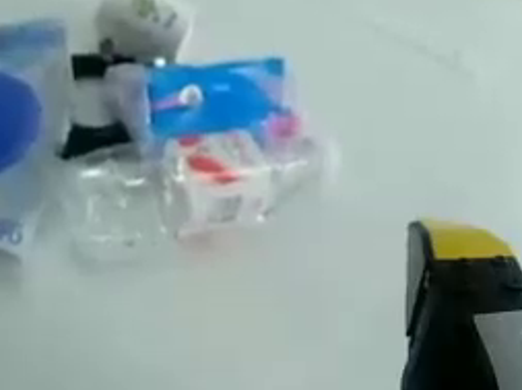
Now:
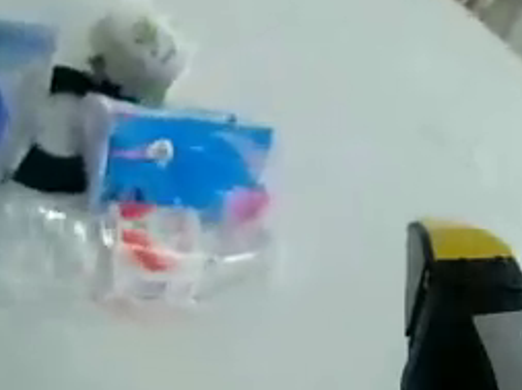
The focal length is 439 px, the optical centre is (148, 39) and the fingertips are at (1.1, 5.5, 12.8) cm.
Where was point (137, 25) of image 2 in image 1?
[135, 0]
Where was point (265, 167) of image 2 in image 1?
[283, 91]
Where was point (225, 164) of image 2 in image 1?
[249, 96]
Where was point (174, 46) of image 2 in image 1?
[174, 11]
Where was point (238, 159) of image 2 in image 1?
[258, 90]
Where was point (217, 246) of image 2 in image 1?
[275, 158]
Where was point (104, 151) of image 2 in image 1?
[144, 104]
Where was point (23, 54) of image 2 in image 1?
[39, 50]
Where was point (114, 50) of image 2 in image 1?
[119, 29]
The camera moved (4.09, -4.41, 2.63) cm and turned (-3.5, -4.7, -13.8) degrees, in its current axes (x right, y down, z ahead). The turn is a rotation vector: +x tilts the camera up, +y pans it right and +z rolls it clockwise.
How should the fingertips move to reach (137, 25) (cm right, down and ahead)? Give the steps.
Match in image 1: (135, 0)
Lens distortion: small
With the camera's turn undone = (135, 0) rotated by (3.5, 4.7, 13.8) degrees = (184, -25)
Shift in y = -25 - 25 = -50 px
Pixels from centre = -25 - 39 = -64 px
Depth = (focal length * move down - pixels from centre * move ahead) / shift = (439 * (-4.41) - (-64) * 2.63) / (-50) = (-1935.99 - (-168.32)) / (-50) = -1767.67 / (-50) = 35.4 cm
Right of the camera = (x - centre x) * depth / focal length = (137 - 148) * 35.4 / 439 = -0.9 cm
Down from the camera = (y - centre y) * depth / focal length = (25 - 39) * 35.4 / 439 = -1.1 cm
Offset = (right, down, depth) - fingertips = (-0.9, -1.1, 35.4) - (1.1, 5.5, 12.8) = (-2.0, -6.6, 22.6) cm
Is that point where the fingertips would close? no
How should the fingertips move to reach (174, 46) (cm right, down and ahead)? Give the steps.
Match in image 1: (174, 11)
Lens distortion: small
With the camera's turn undone = (174, 11) rotated by (3.5, 4.7, 13.8) degrees = (220, -5)
Shift in y = -5 - 46 = -51 px
Pixels from centre = -5 - 39 = -44 px
Depth = (focal length * move down - pixels from centre * move ahead) / shift = (439 * (-4.41) - (-44) * 2.63) / (-51) = (-1935.99 - (-115.72)) / (-51) = -1820.27 / (-51) = 35.7 cm
Right of the camera = (x - centre x) * depth / focal length = (174 - 148) * 35.7 / 439 = 2.1 cm
Down from the camera = (y - centre y) * depth / focal length = (46 - 39) * 35.7 / 439 = 0.6 cm
Offset = (right, down, depth) - fingertips = (2.1, 0.6, 35.7) - (1.1, 5.5, 12.8) = (1.0, -4.9, 22.9) cm
Is that point where the fingertips would close? no
